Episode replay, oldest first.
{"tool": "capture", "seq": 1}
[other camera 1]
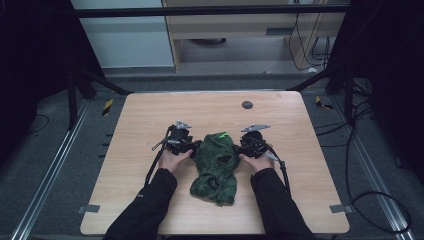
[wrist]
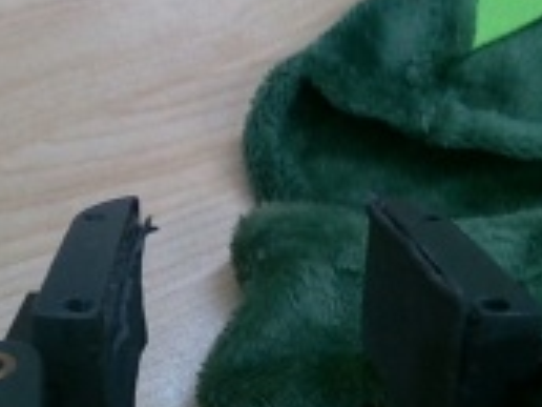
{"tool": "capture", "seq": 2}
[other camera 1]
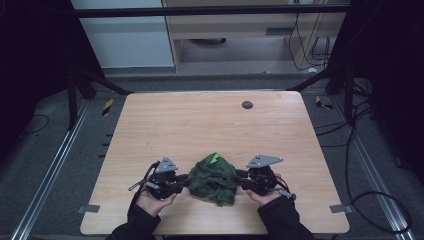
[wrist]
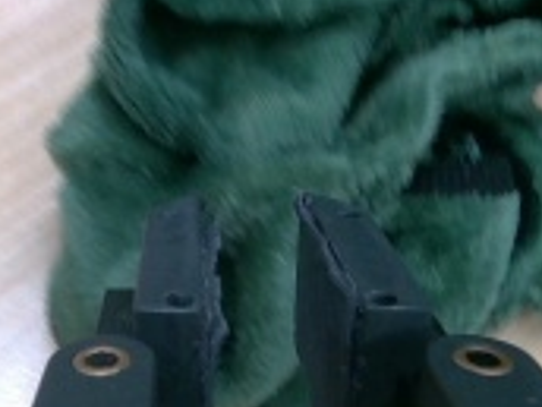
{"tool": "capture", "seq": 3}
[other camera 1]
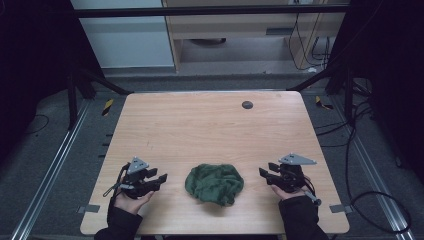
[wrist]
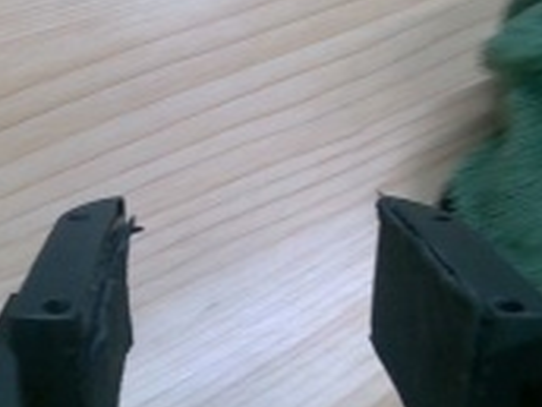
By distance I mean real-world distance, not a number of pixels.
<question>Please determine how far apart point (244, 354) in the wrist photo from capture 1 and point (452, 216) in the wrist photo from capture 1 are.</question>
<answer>~0.07 m.</answer>
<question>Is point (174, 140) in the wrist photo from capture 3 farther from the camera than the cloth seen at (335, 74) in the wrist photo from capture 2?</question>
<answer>Yes.</answer>
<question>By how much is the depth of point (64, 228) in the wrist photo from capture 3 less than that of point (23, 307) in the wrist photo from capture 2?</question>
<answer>0.08 m.</answer>
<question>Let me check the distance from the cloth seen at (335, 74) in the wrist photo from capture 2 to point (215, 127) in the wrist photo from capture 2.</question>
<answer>~0.03 m.</answer>
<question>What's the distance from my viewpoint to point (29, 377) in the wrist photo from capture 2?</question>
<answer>~0.16 m.</answer>
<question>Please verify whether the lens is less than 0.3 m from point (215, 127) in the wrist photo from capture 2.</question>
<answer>Yes.</answer>
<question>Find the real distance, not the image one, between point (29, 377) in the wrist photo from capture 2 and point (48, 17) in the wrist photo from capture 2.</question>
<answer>~0.12 m.</answer>
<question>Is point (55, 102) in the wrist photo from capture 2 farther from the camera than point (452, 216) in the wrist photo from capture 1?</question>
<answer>Yes.</answer>
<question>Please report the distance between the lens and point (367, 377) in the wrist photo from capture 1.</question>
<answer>~0.11 m.</answer>
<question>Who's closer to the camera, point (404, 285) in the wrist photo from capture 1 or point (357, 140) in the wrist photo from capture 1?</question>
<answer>Point (404, 285) in the wrist photo from capture 1.</answer>
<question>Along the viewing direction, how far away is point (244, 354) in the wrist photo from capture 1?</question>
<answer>~0.12 m.</answer>
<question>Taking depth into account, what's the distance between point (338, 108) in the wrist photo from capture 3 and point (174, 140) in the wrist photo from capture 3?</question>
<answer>~0.05 m.</answer>
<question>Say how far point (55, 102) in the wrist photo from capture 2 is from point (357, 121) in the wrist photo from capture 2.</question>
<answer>~0.09 m.</answer>
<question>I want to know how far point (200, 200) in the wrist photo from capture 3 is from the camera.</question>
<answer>~0.18 m.</answer>
